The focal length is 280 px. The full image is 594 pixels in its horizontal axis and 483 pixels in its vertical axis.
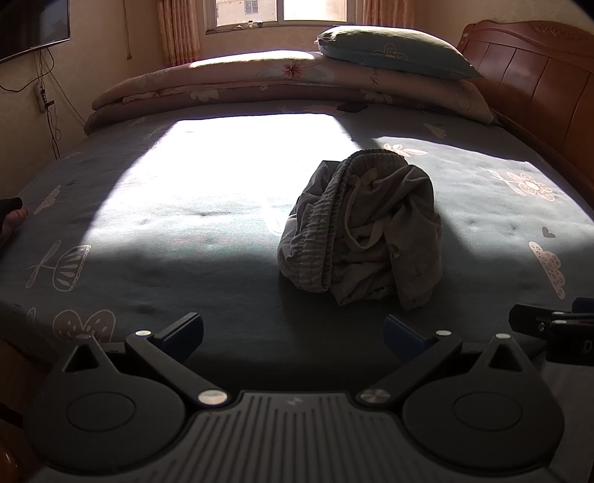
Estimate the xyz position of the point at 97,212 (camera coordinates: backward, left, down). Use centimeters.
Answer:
(-45.9, 39.7, -7.9)

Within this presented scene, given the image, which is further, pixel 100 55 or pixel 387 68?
pixel 100 55

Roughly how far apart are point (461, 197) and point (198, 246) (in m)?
0.481

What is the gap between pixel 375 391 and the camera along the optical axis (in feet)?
0.203

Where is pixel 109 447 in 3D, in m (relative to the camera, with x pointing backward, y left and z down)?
(-0.037, 0.038, 0.040)

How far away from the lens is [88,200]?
1.629 ft

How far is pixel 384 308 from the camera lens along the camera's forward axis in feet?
0.972

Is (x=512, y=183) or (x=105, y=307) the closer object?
(x=105, y=307)

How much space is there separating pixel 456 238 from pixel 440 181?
0.179 meters

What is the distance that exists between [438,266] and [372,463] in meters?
0.290

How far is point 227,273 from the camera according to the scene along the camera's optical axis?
34.5 cm

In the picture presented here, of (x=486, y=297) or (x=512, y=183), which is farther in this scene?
(x=512, y=183)

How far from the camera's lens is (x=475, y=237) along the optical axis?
38.2cm

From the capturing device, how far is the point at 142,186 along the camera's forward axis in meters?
0.514

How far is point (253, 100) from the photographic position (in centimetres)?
98.3

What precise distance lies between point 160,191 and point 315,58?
0.833m

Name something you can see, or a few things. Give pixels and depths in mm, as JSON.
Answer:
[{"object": "bed", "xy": [156, 238], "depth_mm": 396}, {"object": "folded pink floral quilt", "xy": [260, 86], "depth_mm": 958}, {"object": "grey garment", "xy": [364, 227], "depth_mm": 311}]

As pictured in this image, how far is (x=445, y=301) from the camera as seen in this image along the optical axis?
11.85 inches
